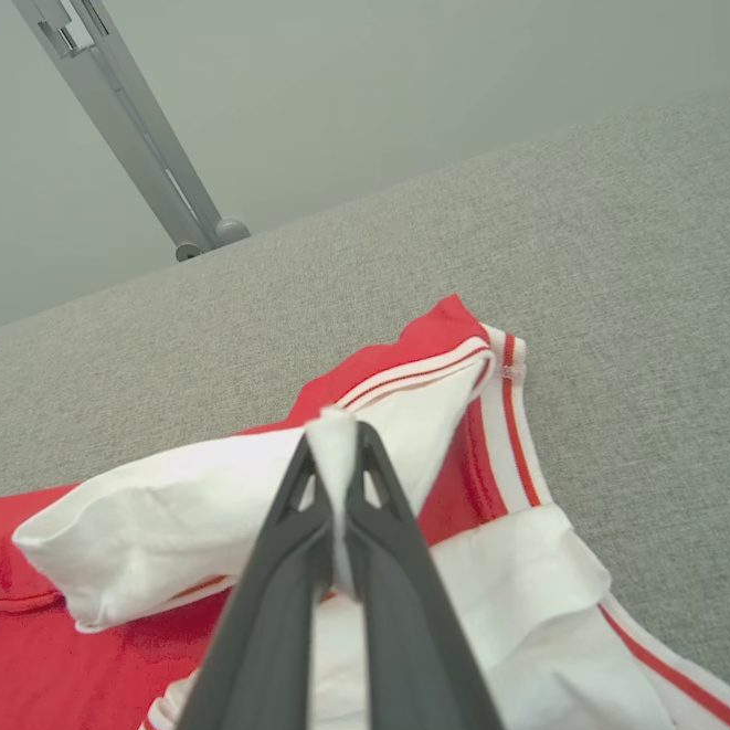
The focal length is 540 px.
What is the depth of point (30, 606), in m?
0.21
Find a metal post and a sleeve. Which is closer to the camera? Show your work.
Metal post: at (133, 123), depth: about 59.0 cm
Sleeve: at (165, 518), depth: about 13.5 cm
Depths: 13.5 < 59.0
Closer to the camera: sleeve
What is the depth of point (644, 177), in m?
0.28
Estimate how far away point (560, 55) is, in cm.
54.2
